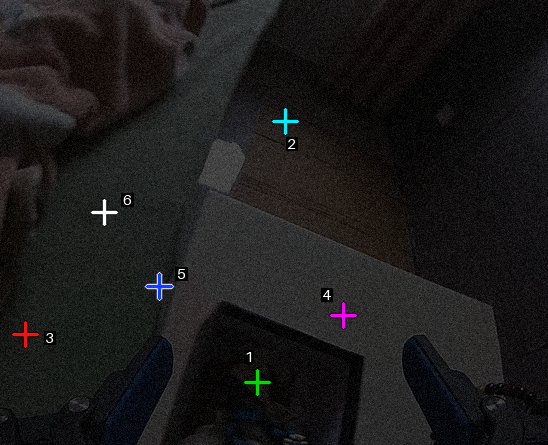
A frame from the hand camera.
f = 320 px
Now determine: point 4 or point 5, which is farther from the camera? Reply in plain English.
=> Of point 4 and point 5, the one with the larger depth is point 4.
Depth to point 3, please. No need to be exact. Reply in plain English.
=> In camera coordinates, point 3 has a depth of 15 cm.
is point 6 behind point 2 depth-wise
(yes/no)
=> No
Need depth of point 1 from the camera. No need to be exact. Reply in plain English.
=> Point 1 sits 18 cm from the camera.
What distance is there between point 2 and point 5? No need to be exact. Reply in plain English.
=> The real-world distance between point 2 and point 5 is approximately 110 cm.
